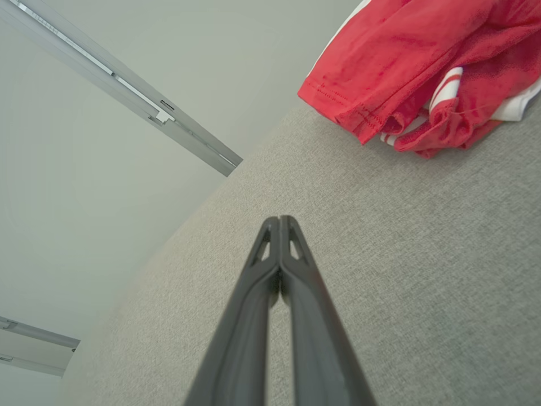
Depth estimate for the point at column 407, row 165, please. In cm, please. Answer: 19.7 centimeters
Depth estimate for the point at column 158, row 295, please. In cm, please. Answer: 39.2 centimeters
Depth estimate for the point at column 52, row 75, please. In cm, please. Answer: 58.2 centimeters
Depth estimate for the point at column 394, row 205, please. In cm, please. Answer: 19.0 centimeters
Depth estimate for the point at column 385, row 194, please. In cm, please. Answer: 19.9 centimeters
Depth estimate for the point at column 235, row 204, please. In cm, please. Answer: 35.8 centimeters
